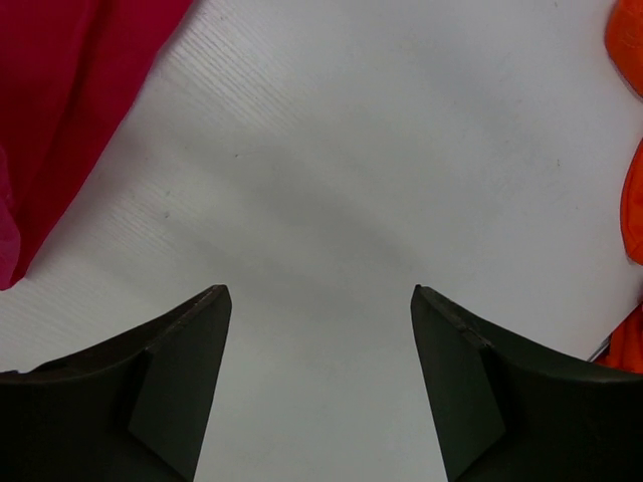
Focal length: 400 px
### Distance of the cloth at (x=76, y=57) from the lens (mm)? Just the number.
251

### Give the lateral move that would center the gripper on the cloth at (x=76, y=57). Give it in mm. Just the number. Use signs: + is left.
156

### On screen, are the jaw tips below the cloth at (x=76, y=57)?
yes

